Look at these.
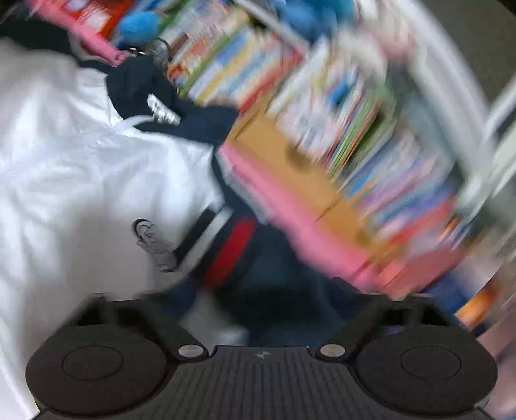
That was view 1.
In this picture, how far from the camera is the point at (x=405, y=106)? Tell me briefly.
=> The point at (x=405, y=106) sits about 47.8 cm away.
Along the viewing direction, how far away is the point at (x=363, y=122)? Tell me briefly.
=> The depth is 48.3 cm.
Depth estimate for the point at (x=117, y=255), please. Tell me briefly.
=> 13.2 cm from the camera.
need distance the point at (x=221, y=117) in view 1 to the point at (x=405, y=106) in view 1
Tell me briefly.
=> roughly 46.8 cm
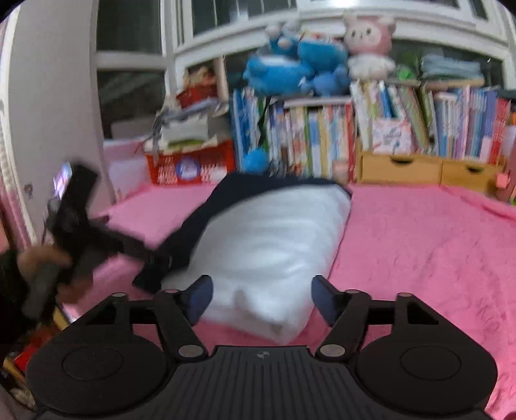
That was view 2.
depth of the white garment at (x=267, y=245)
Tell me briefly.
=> About 28.2 cm from the camera.
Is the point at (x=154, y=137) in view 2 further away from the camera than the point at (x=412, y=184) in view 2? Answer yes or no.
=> Yes.
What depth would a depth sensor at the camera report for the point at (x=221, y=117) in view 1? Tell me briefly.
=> 30.0 cm.
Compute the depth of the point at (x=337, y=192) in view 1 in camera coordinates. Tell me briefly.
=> 49.4 cm, roughly.
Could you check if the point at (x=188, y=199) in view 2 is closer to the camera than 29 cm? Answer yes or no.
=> No.
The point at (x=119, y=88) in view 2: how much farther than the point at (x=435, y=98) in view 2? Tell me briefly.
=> Around 17.9 cm, I think.
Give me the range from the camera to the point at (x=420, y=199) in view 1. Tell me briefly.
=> About 52.5 cm.
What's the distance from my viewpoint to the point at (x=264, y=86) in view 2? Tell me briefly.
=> Somewhere near 63.3 cm.
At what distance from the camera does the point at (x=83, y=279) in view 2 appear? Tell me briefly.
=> The camera is 20.8 cm from the point at (x=83, y=279) in view 2.
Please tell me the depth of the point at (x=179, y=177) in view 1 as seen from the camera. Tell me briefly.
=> Roughly 21.2 cm from the viewpoint.
